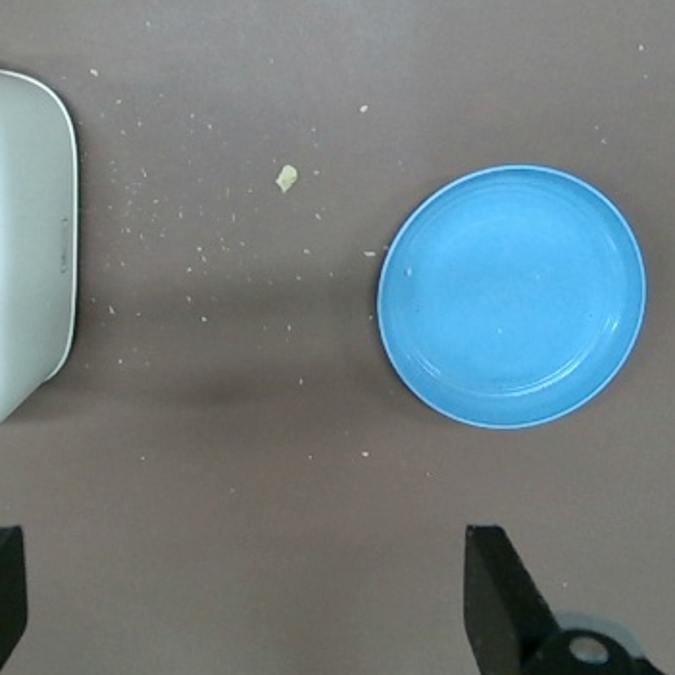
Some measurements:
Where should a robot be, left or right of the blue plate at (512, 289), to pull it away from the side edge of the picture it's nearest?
Left.
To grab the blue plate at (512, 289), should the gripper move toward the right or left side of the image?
Right.
